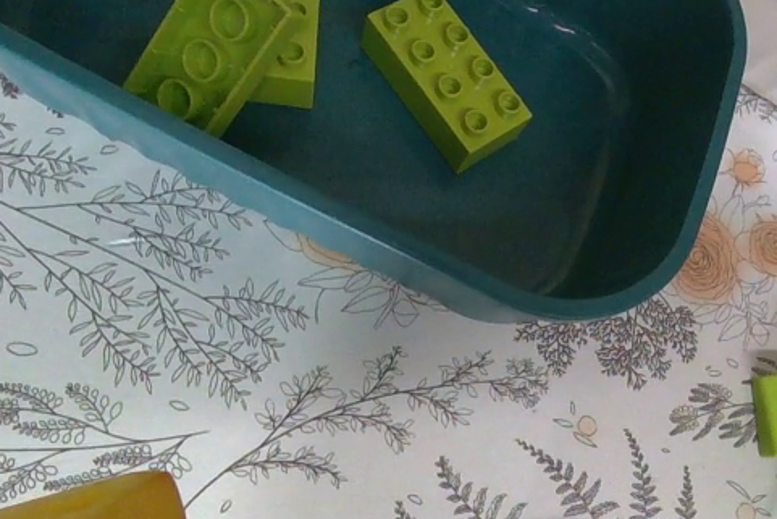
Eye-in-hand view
**From the camera's view, which way should the lime brick near (x=226, y=28) be slid if it is meant to get closer to the lime-green lego near (x=417, y=39) sideways: left or right?**
right

**Shove the lime-green lego near (x=417, y=39) toward the lime brick near (x=226, y=28): does it go right or left in this picture?**
left

